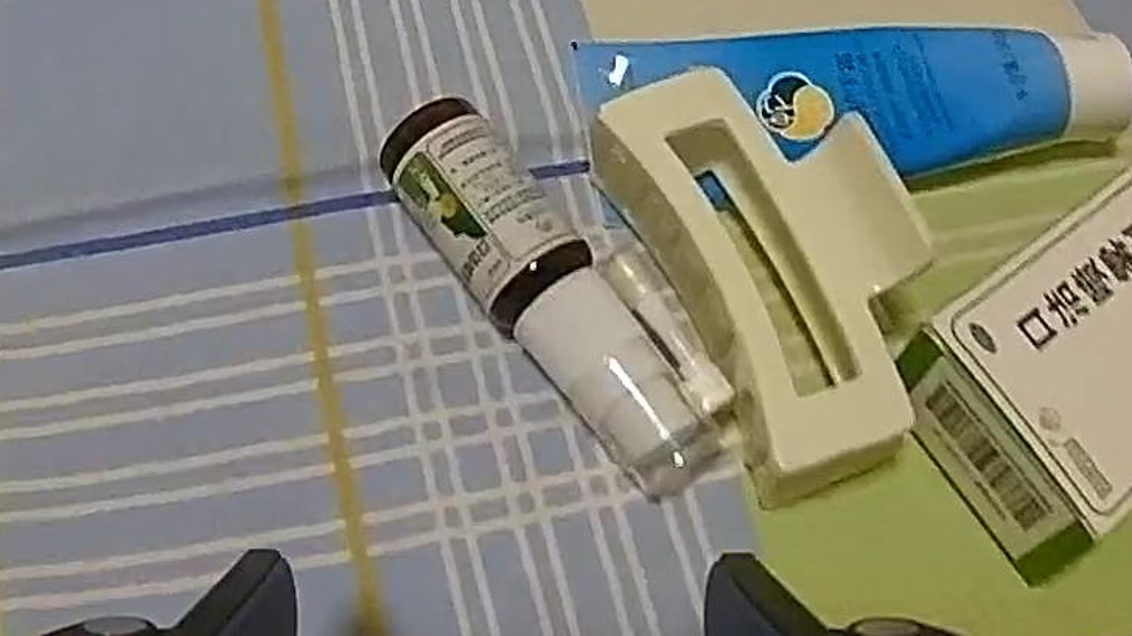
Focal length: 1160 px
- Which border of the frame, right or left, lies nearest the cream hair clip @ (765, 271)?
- right
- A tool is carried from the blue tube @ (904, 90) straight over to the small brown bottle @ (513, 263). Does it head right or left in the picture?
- left
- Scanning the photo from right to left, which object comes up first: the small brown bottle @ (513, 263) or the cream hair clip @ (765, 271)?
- the cream hair clip
